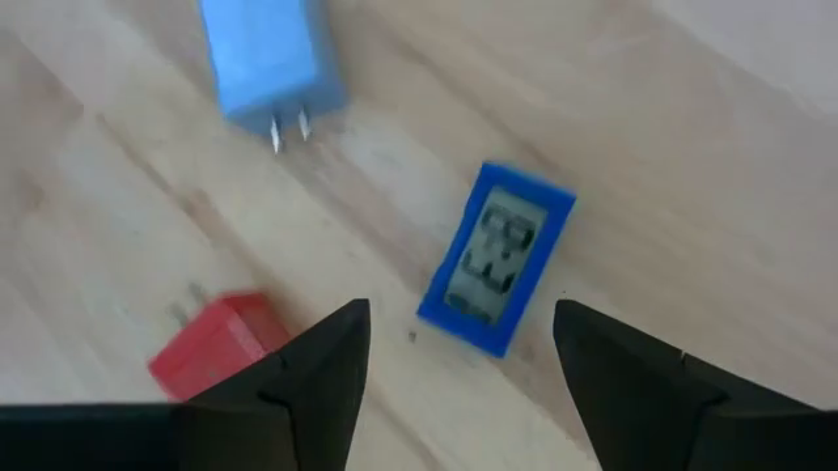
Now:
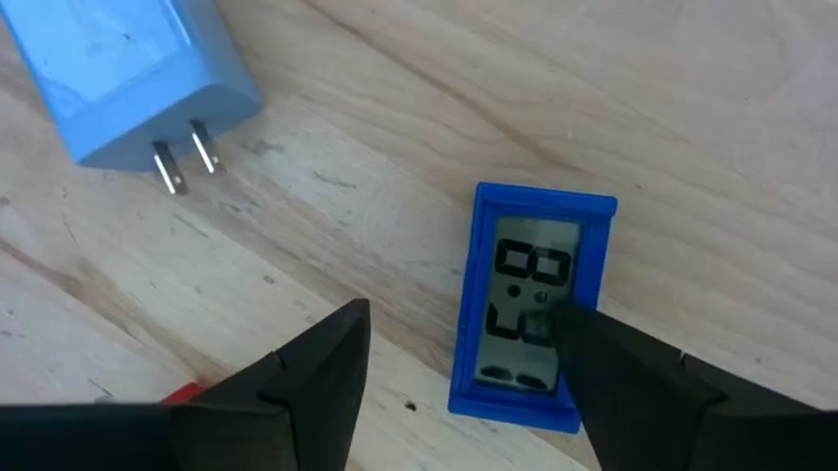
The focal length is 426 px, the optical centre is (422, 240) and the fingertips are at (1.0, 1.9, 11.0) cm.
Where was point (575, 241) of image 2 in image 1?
[541, 222]
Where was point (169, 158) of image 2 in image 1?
[280, 126]
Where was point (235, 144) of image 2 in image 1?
[323, 125]
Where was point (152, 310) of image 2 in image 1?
[240, 233]
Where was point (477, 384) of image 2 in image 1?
[442, 305]
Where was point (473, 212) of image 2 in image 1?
[474, 184]
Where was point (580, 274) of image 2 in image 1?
[538, 246]
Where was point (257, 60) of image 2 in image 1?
[350, 72]
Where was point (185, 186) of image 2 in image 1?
[285, 147]
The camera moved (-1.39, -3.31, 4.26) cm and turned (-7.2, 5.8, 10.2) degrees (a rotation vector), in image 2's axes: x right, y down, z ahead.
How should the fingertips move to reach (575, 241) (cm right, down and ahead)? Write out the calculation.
Match in image 1: (541, 222)
Lens distortion: small
With the camera's turn undone = (541, 222) rotated by (7.2, -5.8, -10.2) degrees = (488, 152)
Parallax in y = 152 - 241 = -89 px
Pixels from centre = 152 - 240 = -88 px
Depth = (focal length * move down - pixels from centre * move ahead) / parallax = (426 * (-3.31) - (-88) * 4.26) / (-89) = (-1410.06 - (-374.88)) / (-89) = -1035.18 / (-89) = 11.6 cm
Right of the camera = (x - centre x) * depth / focal length = (575 - 422) * 11.6 / 426 = 4.2 cm
Down from the camera = (y - centre y) * depth / focal length = (241 - 240) * 11.6 / 426 = 0.0 cm
Offset = (right, down, depth) - fingertips = (4.2, 0.0, 11.6) - (1.0, 1.9, 11.0) = (3.2, -1.9, 0.6) cm
Would closing now pinch that exact spot? maybe
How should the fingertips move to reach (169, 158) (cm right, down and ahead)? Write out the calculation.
Match in image 1: (280, 126)
Lens distortion: small
With the camera's turn undone = (280, 126) rotated by (7.2, -5.8, -10.2) degrees = (199, 94)
Parallax in y = 94 - 158 = -64 px
Pixels from centre = 94 - 240 = -146 px
Depth = (focal length * move down - pixels from centre * move ahead) / parallax = (426 * (-3.31) - (-146) * 4.26) / (-64) = (-1410.06 - (-621.96)) / (-64) = -788.1 / (-64) = 12.3 cm
Right of the camera = (x - centre x) * depth / focal length = (169 - 422) * 12.3 / 426 = -7.3 cm
Down from the camera = (y - centre y) * depth / focal length = (158 - 240) * 12.3 / 426 = -2.4 cm
Offset = (right, down, depth) - fingertips = (-7.3, -2.4, 12.3) - (1.0, 1.9, 11.0) = (-8.3, -4.3, 1.3) cm
Would closing now pinch that exact spot? no
